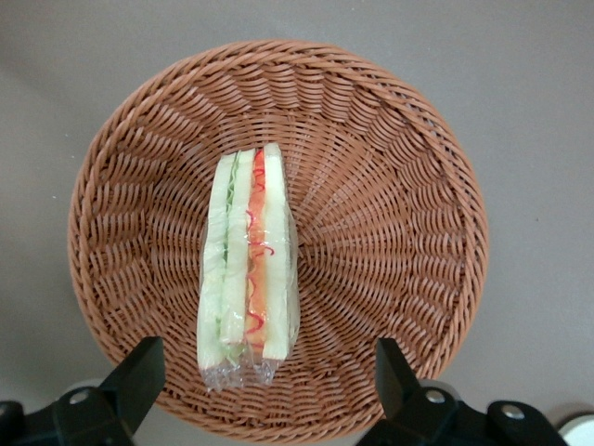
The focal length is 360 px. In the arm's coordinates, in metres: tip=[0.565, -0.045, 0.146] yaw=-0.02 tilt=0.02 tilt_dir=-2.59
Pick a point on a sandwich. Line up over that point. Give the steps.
Sandwich: at (248, 269)
Where the gripper would land: (277, 317)
Offset right in the picture ≈ -0.016 m
Offset up in the picture ≈ 0.022 m
Picture right, in the arm's axes = (cos(yaw), sin(yaw)) = (cos(-0.02), sin(-0.02)) = (1.000, -0.020)
Picture up, in the arm's axes = (-sin(yaw), cos(yaw)) = (0.020, 1.000)
Move = offset right × picture right + offset up × picture up = -0.016 × (1.000, -0.020) + 0.022 × (0.020, 1.000) = (-0.016, 0.022) m
Goal = tip + move = (0.565, -0.045) + (-0.016, 0.022) = (0.549, -0.023) m
Distance to move = √((-0.016)² + 0.022²) = 0.027 m
Lined up to begin with (within 0.02 m)? 0.027 ≥ 0.02, so no
